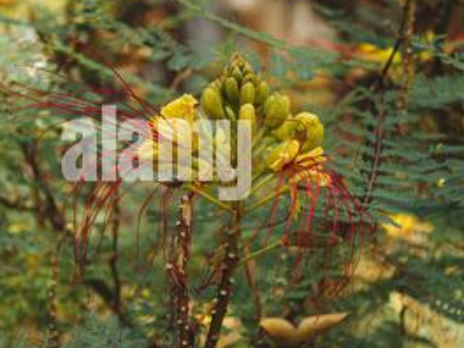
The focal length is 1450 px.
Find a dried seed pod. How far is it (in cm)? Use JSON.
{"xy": [301, 329], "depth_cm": 91.9}
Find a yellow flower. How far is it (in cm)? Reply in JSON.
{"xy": [296, 157], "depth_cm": 77.4}
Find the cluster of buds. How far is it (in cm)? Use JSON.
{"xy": [239, 134], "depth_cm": 76.5}
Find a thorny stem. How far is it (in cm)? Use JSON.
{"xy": [183, 311], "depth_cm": 78.1}
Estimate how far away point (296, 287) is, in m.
0.999
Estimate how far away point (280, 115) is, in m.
0.776
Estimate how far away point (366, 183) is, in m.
0.876
